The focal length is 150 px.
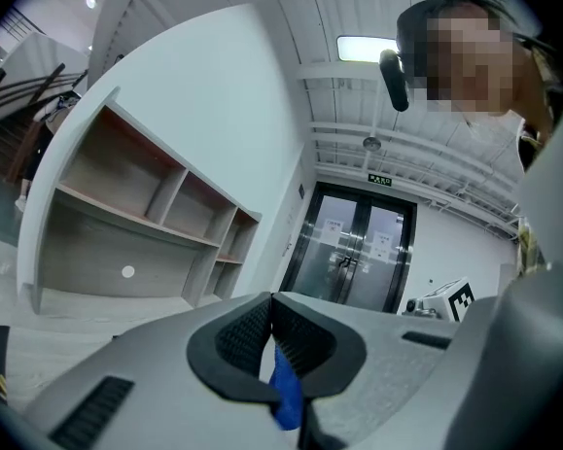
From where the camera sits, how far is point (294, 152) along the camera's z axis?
4.738 ft

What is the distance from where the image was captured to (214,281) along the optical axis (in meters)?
0.837

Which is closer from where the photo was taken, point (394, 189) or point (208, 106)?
point (208, 106)

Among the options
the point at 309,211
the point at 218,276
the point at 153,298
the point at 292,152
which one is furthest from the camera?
the point at 309,211

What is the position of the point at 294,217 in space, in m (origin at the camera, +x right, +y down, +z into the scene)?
(0.184, -0.113, 2.122)

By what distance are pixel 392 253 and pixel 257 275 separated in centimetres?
220.6

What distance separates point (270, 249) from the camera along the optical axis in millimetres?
1634

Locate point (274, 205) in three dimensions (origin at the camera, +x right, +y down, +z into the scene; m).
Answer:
(-0.063, -0.183, 1.363)

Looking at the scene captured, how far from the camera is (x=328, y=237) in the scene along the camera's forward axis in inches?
98.49

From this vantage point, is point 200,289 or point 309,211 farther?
point 309,211

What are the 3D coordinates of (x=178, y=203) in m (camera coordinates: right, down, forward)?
(-0.432, -0.091, 0.532)

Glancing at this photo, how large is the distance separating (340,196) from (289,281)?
1808 mm

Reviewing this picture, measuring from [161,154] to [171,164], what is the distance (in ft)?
0.217

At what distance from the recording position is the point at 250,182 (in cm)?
94.4

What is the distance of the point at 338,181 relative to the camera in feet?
8.599

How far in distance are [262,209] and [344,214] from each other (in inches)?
74.63

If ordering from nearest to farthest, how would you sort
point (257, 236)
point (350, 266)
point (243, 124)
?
point (243, 124) → point (257, 236) → point (350, 266)

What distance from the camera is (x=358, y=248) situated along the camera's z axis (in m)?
2.314

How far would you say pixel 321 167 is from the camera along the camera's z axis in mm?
2354

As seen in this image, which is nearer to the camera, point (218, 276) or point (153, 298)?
point (153, 298)

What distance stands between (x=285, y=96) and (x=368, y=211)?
2246 millimetres

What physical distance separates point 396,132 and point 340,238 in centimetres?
175.4

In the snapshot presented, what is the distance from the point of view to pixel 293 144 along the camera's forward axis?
1378mm
